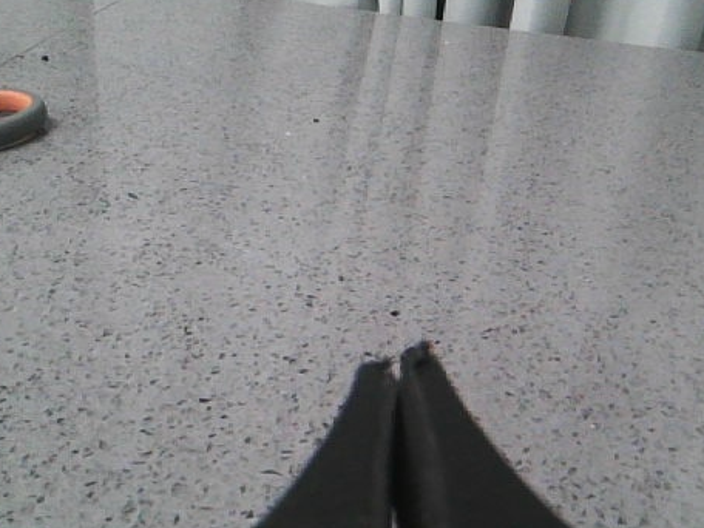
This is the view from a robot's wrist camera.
Query: From the camera's viewpoint, is the surface at (619, 409) closer in than the surface at (379, 263)?
Result: yes
Query: What depth does the camera see the surface at (274, 320) at? Roughly is fine.
Result: 25 cm
Query: How far is the surface at (596, 491) from the surface at (88, 240)? Roughly is fine.
Result: 19 cm
Query: Depth estimate for the surface at (596, 491), please. Roughly is fine.
Result: 20 cm
Query: What depth does the camera see the surface at (153, 436) at? Roughly is fine.
Result: 21 cm
Query: The surface at (88, 240) is how far from the camera? Roughly is fine.
Result: 29 cm
Query: Need depth of the surface at (335, 167) from the camera. Roughly is fine.
Result: 36 cm
